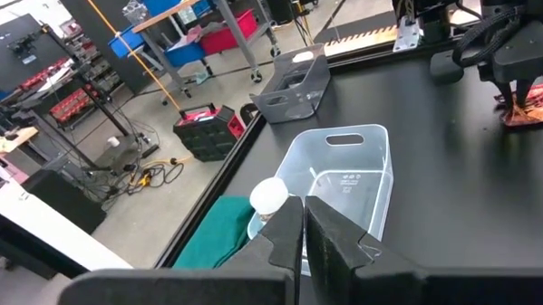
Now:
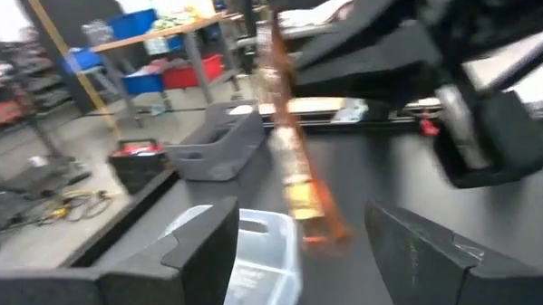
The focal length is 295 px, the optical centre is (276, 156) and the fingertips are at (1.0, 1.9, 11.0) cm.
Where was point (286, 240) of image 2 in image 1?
[382, 146]
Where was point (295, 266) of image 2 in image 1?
[389, 165]
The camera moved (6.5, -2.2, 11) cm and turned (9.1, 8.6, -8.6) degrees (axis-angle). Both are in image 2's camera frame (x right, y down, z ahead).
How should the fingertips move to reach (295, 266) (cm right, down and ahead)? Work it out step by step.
Same point in image 1: (389, 165)
Lens distortion: small
Without the rotation = (389, 165) rotated by (-9.1, -8.6, 8.6) degrees = (337, 224)
Disparity in x = 337 − 295 = 42 px
Pixels from centre = 337 − 276 = 61 px
Depth = (focal length × move right − pixels from centre × move ahead) ÷ disparity = (295 × 6.5 − 61 × 11) ÷ 42 = (1917.5 − 671) ÷ 42 = 1246.5 ÷ 42 = 29.7 cm
Right of the camera = (x − centre x) × depth ÷ focal length = (295 − 276) × 29.7 ÷ 295 = 1.9 cm
Down from the camera = (y − centre y) × depth ÷ focal length = (266 − 156) × 29.7 ÷ 295 = 11.1 cm
Offset = (right, down, depth) − fingertips = (1.9, 11.1, 29.7) − (1.0, 1.9, 11.0) = (0.9, 9.2, 18.7) cm
Is that point where the fingertips would close? no
